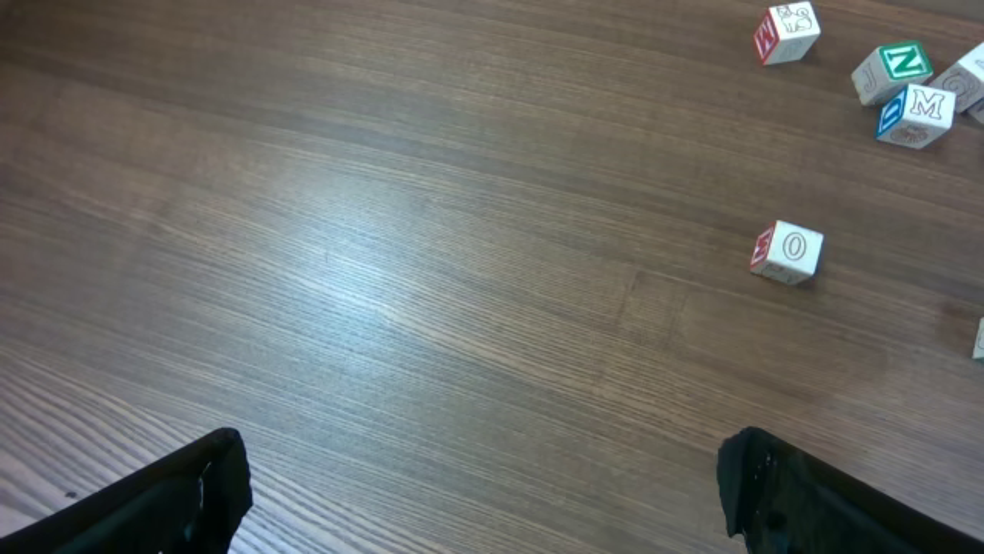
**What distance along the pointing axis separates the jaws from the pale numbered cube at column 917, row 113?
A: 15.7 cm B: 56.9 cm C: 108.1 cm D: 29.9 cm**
D

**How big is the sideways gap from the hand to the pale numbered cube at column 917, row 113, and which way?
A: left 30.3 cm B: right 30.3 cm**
B

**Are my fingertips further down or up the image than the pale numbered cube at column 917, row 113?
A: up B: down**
B

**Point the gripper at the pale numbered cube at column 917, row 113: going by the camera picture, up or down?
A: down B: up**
B

